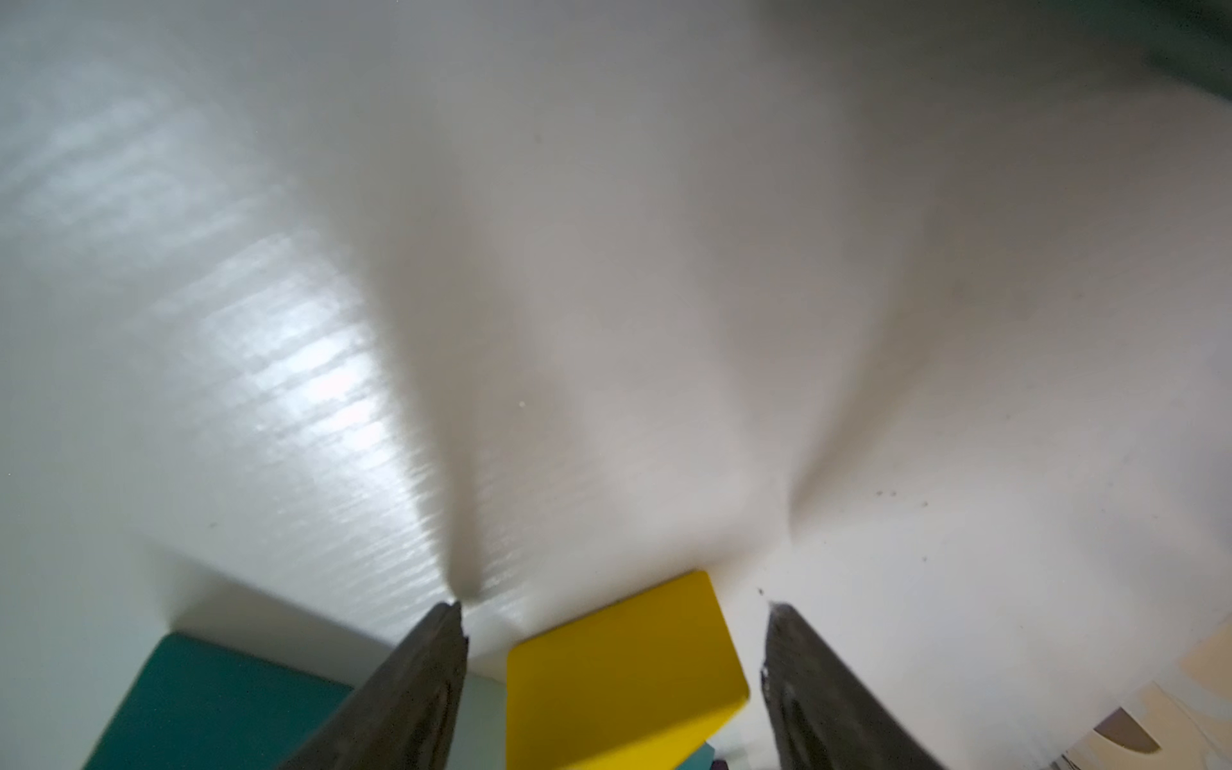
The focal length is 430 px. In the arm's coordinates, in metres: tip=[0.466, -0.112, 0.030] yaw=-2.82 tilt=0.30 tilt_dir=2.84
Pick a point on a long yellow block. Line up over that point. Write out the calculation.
Long yellow block: at (626, 685)
Spot straight below the gripper: (602, 571)
Offset right in the picture ≈ 0.001 m
Offset up in the picture ≈ -0.011 m
Picture right, in the arm's axes = (cos(yaw), sin(yaw)) = (cos(-2.82), sin(-2.82)) = (-0.949, -0.316)
Picture up, in the arm's axes = (-sin(yaw), cos(yaw)) = (0.316, -0.949)
Move = offset right * picture right + offset up * picture up = 0.001 * (-0.949, -0.316) + (-0.011) * (0.316, -0.949) = (-0.004, 0.010) m
New position = tip + move = (0.466, -0.112) + (-0.004, 0.010) = (0.462, -0.102) m
Length of the move = sqrt((-0.004)^2 + 0.010^2) = 0.011 m
Lined up before moving (within 0.02 m)? 0.011 < 0.02, so yes
